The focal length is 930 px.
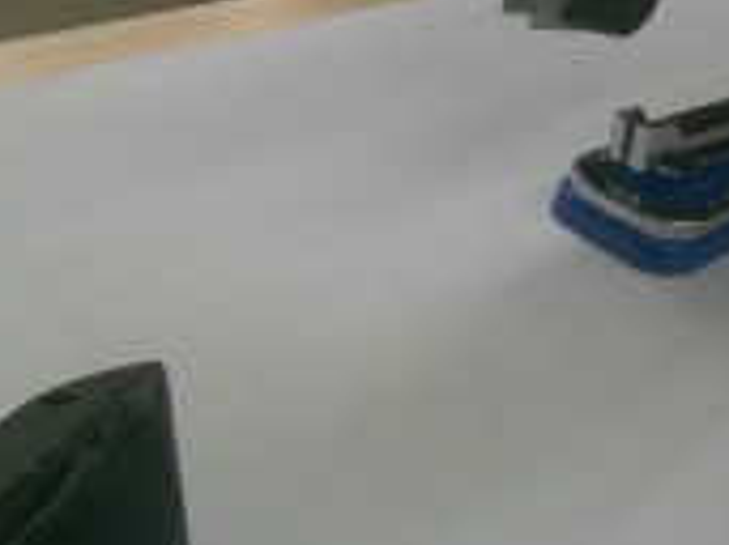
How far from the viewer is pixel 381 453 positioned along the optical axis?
214mm

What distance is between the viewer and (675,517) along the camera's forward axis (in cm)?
19.5

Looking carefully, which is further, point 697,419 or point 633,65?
point 633,65

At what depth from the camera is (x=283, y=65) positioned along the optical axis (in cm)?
39.9

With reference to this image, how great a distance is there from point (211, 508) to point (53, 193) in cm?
14.7

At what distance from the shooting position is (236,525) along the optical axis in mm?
198

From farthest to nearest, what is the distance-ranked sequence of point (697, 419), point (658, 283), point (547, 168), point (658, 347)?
point (547, 168) > point (658, 283) > point (658, 347) > point (697, 419)

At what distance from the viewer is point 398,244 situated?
0.29 meters

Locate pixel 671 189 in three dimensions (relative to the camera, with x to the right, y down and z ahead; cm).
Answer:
(9.6, -2.6, 28.0)

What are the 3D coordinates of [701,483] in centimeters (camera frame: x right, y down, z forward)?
(7.8, 4.9, 20.3)

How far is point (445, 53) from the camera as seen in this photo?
0.42 metres

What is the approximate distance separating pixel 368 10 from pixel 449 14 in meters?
0.04

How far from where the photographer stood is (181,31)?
1.440 feet

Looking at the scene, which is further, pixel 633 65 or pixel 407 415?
pixel 633 65

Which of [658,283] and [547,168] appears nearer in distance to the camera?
[658,283]

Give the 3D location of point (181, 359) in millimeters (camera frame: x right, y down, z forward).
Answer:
(-45, 23, 243)

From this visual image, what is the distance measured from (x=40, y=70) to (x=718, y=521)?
321mm

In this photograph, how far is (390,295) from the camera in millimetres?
265

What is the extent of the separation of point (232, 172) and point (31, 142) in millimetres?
71

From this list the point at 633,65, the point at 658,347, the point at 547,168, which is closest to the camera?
the point at 658,347

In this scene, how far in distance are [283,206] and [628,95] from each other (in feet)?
0.55

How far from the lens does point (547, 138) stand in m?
0.35

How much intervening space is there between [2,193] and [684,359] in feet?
0.70
